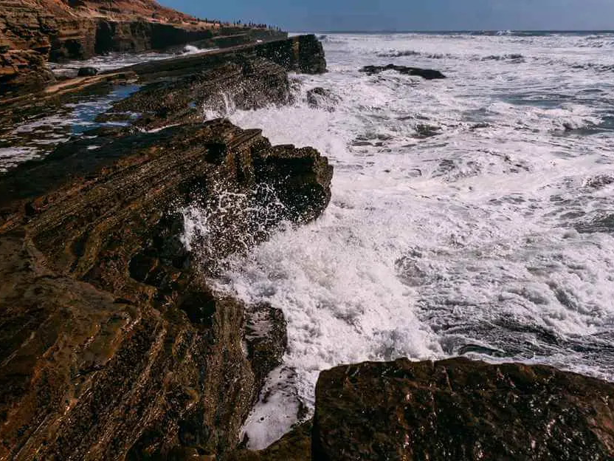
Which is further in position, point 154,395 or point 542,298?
point 542,298

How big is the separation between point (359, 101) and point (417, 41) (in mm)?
56986

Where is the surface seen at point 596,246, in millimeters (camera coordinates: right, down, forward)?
(5327, 293, 7181)

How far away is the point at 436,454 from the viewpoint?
234cm

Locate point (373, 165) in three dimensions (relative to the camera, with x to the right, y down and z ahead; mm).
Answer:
(2032, -1961, 11863)

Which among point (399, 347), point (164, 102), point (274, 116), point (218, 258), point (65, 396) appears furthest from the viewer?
point (274, 116)

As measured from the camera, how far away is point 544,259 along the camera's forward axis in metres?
6.90

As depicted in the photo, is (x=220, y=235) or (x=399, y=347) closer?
(x=399, y=347)

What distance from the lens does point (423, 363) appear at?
3.05 meters

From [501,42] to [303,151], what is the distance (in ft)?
213

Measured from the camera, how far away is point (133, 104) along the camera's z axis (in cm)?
1091

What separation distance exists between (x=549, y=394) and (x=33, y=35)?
18.8 metres

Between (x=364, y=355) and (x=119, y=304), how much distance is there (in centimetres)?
313

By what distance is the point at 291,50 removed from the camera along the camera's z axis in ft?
89.9

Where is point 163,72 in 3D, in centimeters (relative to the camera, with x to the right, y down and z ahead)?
(-616, -676, 1672)

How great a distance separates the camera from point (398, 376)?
2903 millimetres

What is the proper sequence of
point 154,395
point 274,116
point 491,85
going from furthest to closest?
point 491,85 > point 274,116 > point 154,395

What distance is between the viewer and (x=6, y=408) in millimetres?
2305

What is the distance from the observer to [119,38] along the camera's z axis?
3229 cm

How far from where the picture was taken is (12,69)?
12.7 meters

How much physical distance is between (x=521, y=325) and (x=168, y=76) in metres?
15.3

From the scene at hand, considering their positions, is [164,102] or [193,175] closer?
[193,175]

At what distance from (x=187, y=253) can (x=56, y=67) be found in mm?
21923
